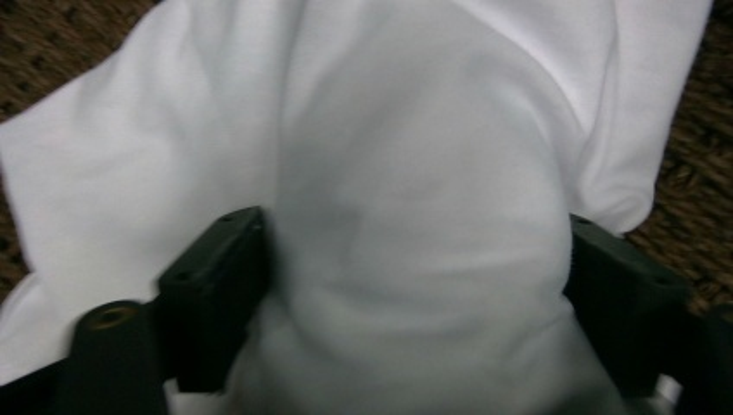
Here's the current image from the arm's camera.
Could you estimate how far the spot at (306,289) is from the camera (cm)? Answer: 8.3 centimeters
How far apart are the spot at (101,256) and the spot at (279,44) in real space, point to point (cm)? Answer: 8.3 centimeters
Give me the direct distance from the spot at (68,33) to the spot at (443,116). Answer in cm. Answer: 15.9 centimeters
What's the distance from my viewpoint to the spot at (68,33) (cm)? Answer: 14.8 centimeters
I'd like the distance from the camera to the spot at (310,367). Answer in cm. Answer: 7.6 centimeters
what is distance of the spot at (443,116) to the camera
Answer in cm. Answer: 8.0 centimeters
